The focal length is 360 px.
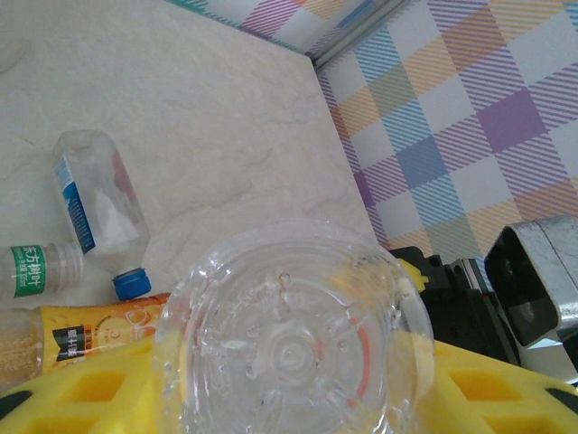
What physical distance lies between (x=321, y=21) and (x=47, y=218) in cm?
67.1

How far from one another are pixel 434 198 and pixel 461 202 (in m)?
0.052

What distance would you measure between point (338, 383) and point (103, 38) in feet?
1.662

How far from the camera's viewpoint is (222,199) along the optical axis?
488 mm

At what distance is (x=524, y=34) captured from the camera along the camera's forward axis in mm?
617

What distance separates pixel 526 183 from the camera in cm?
63.5

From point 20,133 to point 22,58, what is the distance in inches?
3.49

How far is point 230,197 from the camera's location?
0.500 m

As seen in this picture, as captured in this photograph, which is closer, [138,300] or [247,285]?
[247,285]

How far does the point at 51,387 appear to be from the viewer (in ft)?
0.212

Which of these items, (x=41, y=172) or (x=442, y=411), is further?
(x=41, y=172)

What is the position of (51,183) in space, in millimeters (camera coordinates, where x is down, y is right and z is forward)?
(-34, -226, 341)

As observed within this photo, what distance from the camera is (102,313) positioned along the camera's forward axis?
0.284m

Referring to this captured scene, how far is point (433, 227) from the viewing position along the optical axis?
74.9 cm

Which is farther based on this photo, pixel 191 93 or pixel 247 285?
pixel 191 93

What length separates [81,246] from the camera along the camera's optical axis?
12.63 inches

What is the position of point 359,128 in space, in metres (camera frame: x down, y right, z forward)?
(-0.211, 0.180, 0.839)

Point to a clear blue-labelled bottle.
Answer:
(96,208)
